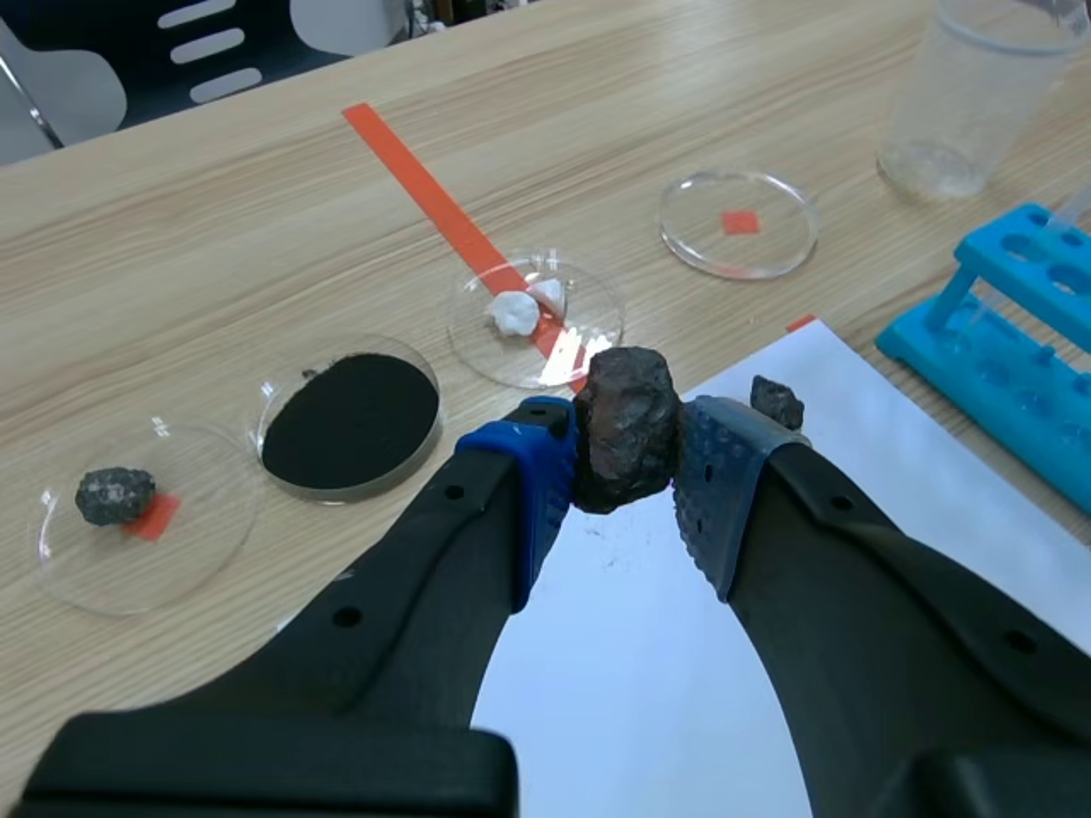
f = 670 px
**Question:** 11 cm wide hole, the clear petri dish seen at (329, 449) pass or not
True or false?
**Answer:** True.

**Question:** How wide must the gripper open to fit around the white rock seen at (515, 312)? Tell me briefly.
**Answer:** Side to side, the width of the white rock seen at (515, 312) is about 2.5 cm.

